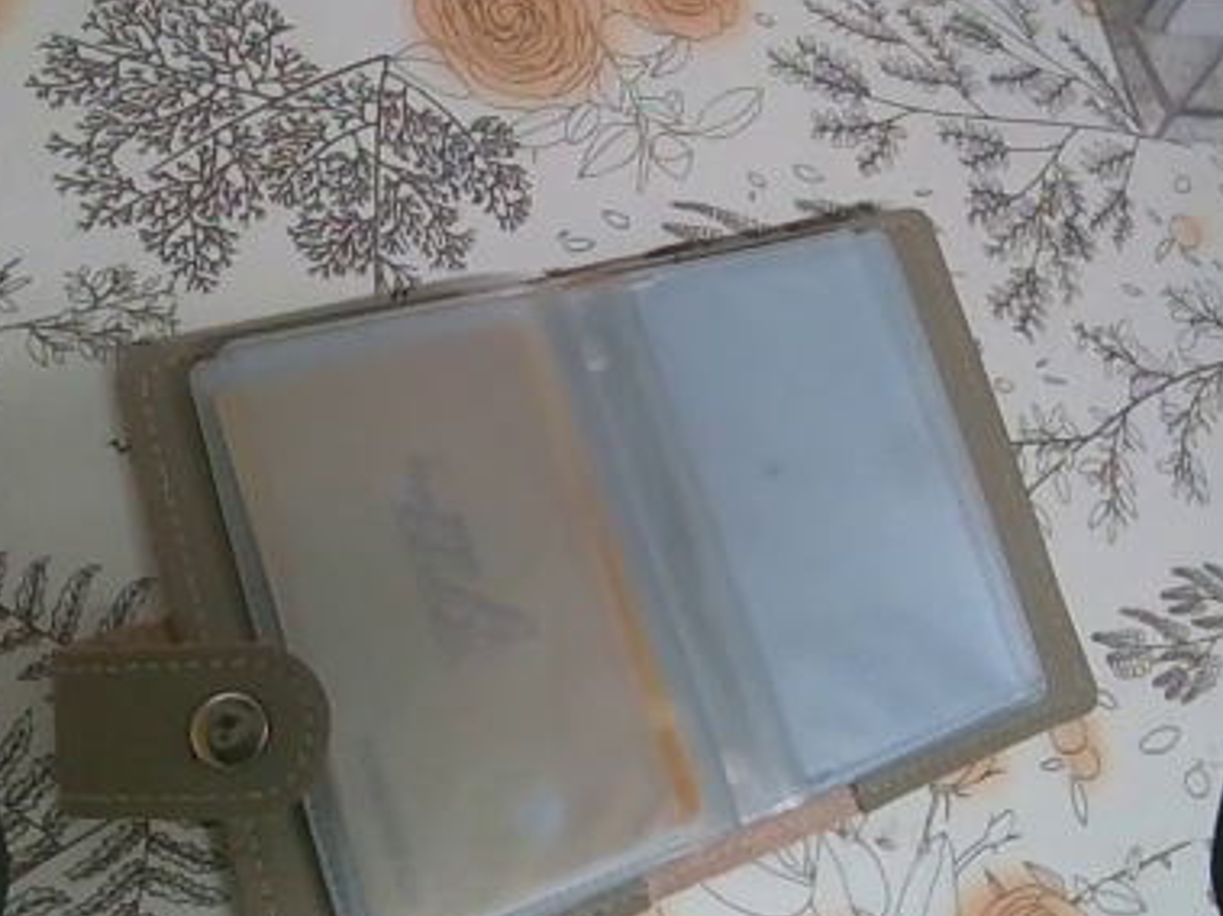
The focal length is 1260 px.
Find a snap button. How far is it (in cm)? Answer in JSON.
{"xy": [230, 724], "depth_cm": 16.4}
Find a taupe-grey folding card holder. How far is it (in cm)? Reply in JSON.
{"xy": [582, 585], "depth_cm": 20.2}
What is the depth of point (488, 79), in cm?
23.9
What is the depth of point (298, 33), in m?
0.226
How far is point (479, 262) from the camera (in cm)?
22.5
